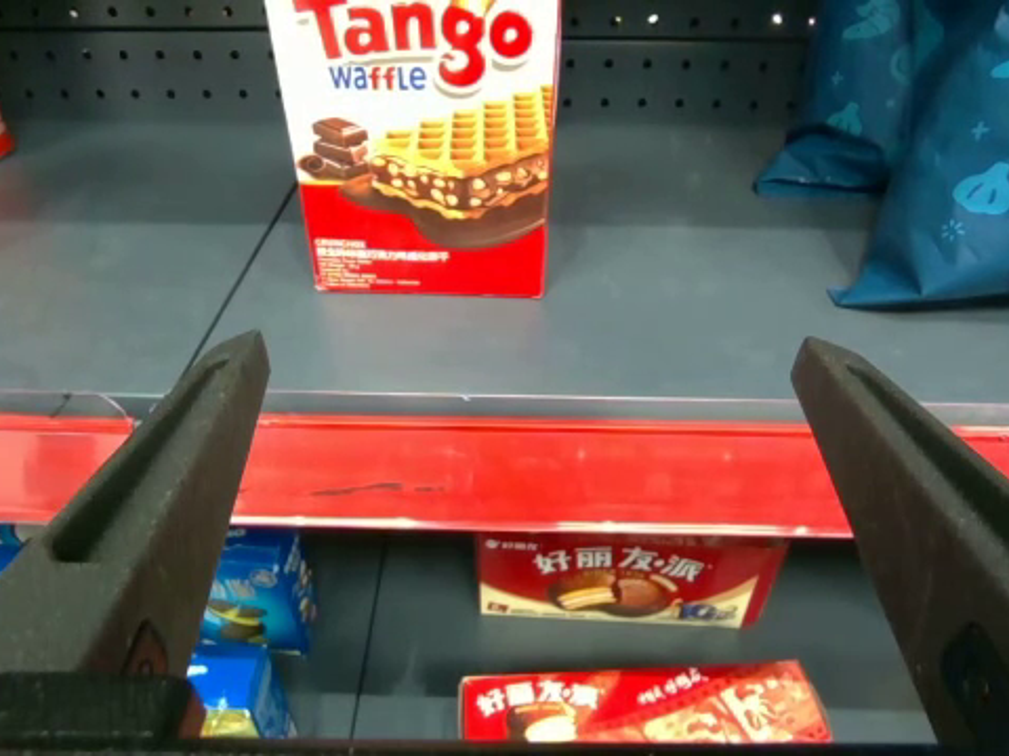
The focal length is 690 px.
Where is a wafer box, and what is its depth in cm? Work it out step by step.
Position in the image: (738, 702)
Opposite edges: (461, 702), (818, 702)
Span in pixels = 818 - 461 = 357 px
Actual span ~ 26.1 cm
Depth = focal length * actual span / span in pixels = 690 * 26.1 / 357 = 50.4 cm
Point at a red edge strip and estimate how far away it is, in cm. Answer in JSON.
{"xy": [427, 473], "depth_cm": 26.5}
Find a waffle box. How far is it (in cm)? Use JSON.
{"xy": [417, 80], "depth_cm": 26.3}
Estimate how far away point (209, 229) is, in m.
0.363
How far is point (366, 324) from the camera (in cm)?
29.7
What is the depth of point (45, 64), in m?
0.496
